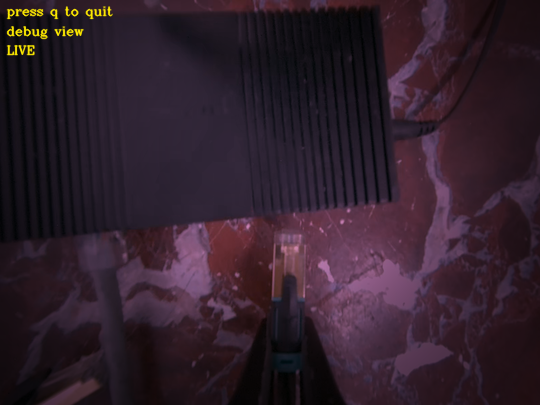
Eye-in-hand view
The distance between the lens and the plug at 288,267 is 80 millimeters.
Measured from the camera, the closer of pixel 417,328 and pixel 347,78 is pixel 347,78.
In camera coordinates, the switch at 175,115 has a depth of 78 millimeters.
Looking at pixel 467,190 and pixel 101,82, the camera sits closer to pixel 101,82.
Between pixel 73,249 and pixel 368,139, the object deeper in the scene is pixel 73,249.
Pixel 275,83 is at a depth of 79 millimeters.
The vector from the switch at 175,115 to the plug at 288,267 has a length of 61 millimeters.
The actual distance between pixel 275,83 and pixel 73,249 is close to 102 millimeters.
